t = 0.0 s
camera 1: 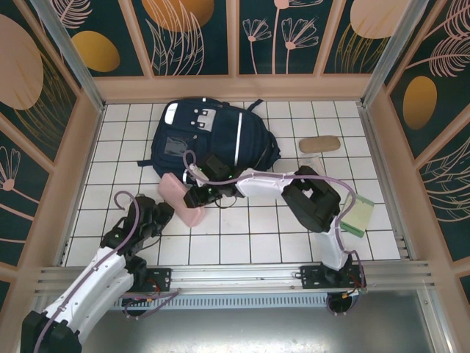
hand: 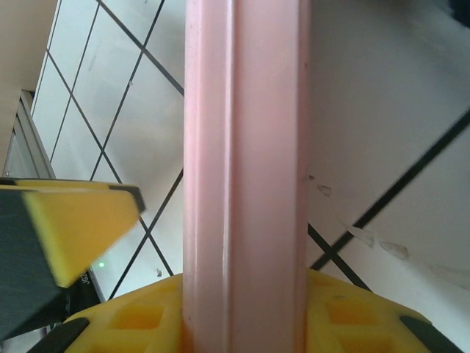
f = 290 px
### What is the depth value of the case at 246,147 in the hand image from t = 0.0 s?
The depth is 6.1cm.

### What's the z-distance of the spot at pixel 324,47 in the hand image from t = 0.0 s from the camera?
Depth: 13.0cm.

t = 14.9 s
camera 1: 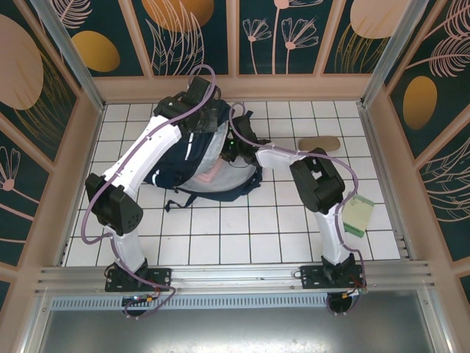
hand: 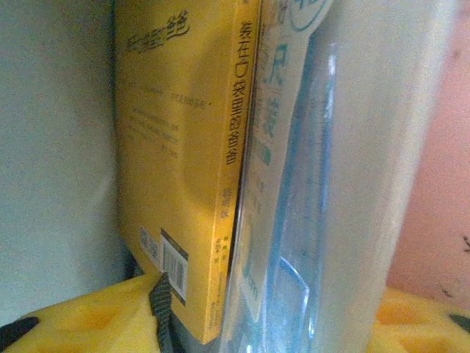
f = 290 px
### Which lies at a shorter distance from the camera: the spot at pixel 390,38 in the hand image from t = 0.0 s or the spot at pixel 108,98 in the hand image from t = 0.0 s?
The spot at pixel 390,38 in the hand image from t = 0.0 s, I think.

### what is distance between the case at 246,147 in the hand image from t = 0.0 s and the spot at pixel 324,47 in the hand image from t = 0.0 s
Roughly 9.4cm.

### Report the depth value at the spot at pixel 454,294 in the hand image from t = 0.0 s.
Its depth is about 9.9cm.

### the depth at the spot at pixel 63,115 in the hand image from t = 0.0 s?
I'd estimate 33.0cm.

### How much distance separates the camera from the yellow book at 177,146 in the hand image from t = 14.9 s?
Roughly 15.3cm from the viewpoint.

